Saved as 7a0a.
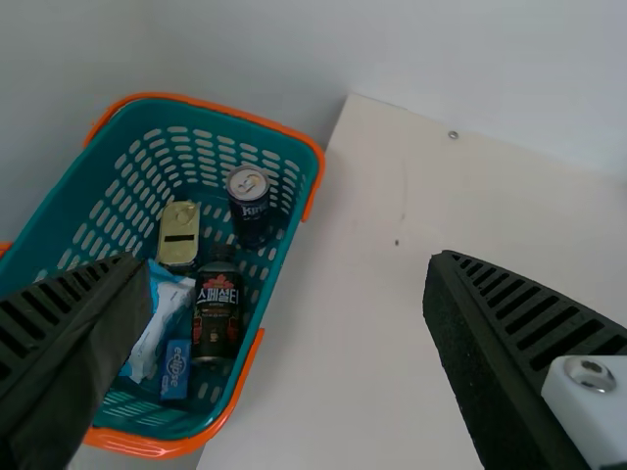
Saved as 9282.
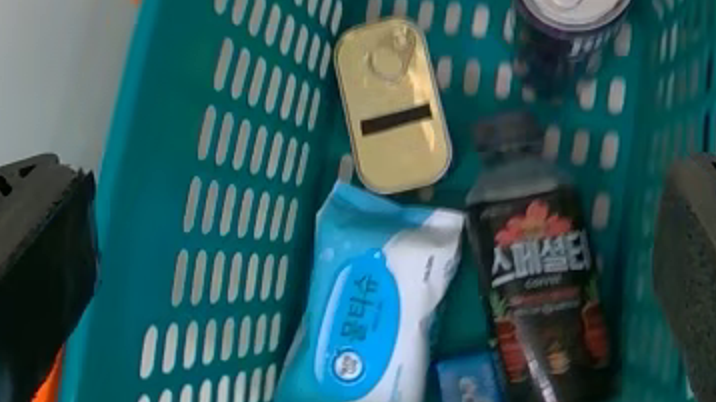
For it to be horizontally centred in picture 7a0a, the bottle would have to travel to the right.
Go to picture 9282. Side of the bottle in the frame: right.
